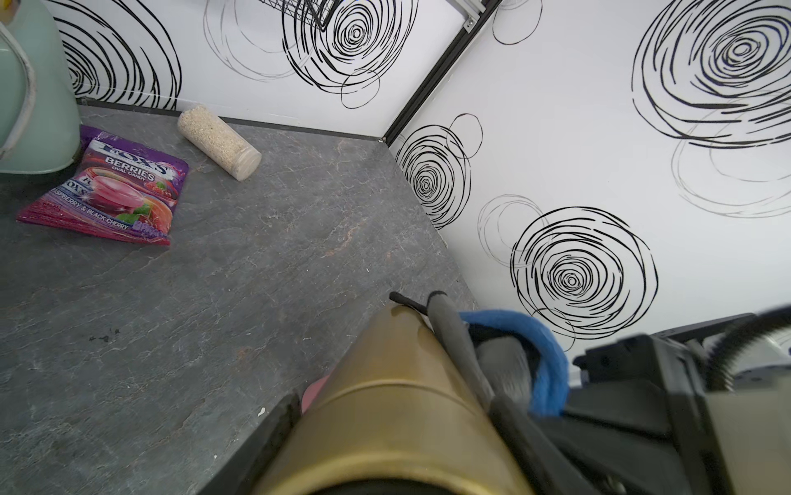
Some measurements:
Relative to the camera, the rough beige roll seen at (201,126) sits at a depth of 48 centimetres.
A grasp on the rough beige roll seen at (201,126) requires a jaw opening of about 6 centimetres.
